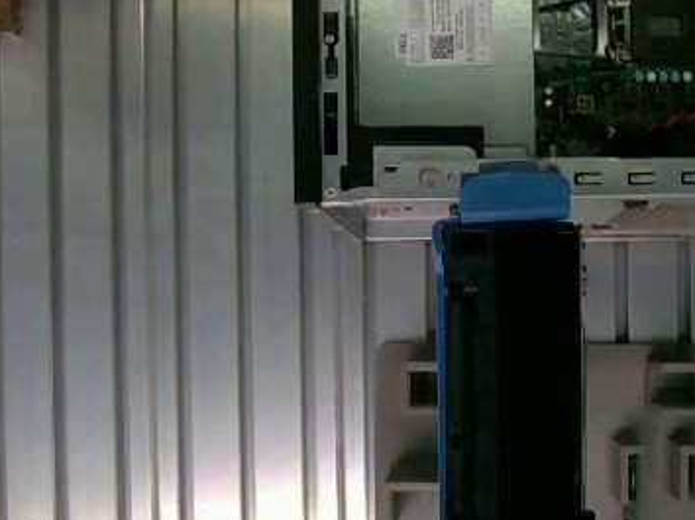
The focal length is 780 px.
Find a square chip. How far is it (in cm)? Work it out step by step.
Location: (662, 16)
Edge pixels: (633, 27), (694, 27)
Size in the image = 694 - 633 = 61 px
True size ~ 3.7 cm
Distance = focal length * true size / size in the image = 780 * 3.7 / 61 = 47.3 cm
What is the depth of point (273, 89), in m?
0.488
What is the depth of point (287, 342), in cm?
49.0
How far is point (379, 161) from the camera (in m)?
0.320
